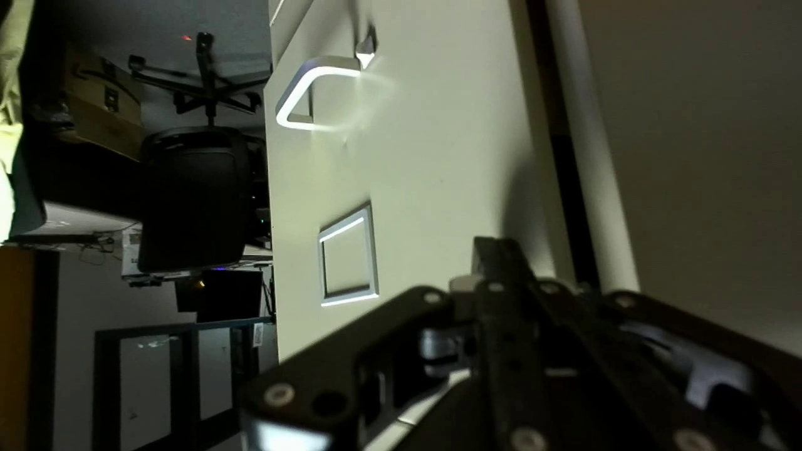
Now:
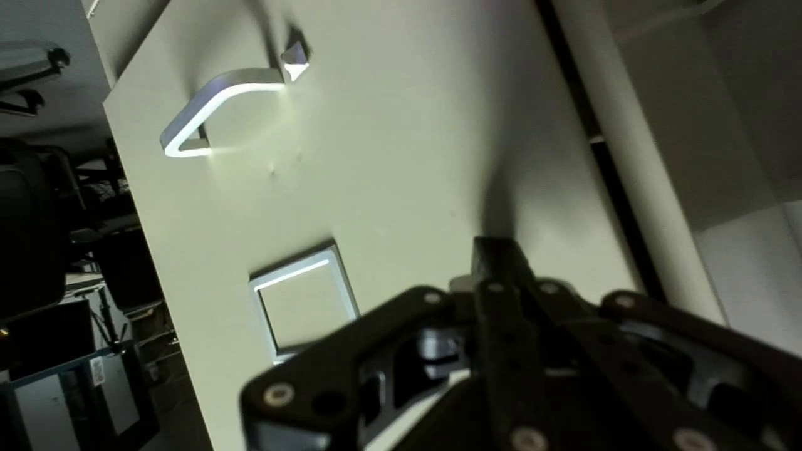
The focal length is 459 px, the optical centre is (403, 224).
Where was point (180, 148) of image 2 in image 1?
[288, 118]
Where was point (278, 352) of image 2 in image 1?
[326, 296]
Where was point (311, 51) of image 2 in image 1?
[378, 44]
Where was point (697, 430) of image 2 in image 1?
on the gripper
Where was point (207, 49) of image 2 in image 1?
[323, 44]
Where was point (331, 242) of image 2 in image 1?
[368, 202]
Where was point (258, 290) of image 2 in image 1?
[322, 242]
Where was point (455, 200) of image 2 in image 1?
[448, 168]
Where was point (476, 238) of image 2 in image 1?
moved
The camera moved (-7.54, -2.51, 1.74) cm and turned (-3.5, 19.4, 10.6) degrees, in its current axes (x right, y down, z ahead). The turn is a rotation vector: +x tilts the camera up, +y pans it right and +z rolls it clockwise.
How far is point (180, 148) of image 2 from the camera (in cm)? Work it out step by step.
Same point in image 1: (288, 118)
Lens distortion: small
With the camera's turn undone = (288, 118) rotated by (3.5, -19.4, -10.6) degrees = (71, 111)
Shift in x = 71 - 180 = -109 px
Pixels from centre = 71 - 403 = -332 px
Depth = (focal length * move right - pixels from centre * move ahead) / shift = (459 * (-7.54) - (-332) * 1.74) / (-109) = (-3460.86 - (-577.68)) / (-109) = -2883.18 / (-109) = 26.5 cm
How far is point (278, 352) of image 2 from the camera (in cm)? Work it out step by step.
Same point in image 1: (326, 296)
Lens distortion: small
With the camera's turn undone = (326, 296) rotated by (3.5, -19.4, -10.6) degrees = (167, 304)
Shift in x = 167 - 278 = -111 px
Pixels from centre = 167 - 403 = -236 px
Depth = (focal length * move right - pixels from centre * move ahead) / shift = (459 * (-7.54) - (-236) * 1.74) / (-111) = (-3460.86 - (-410.64)) / (-111) = -3050.22 / (-111) = 27.5 cm
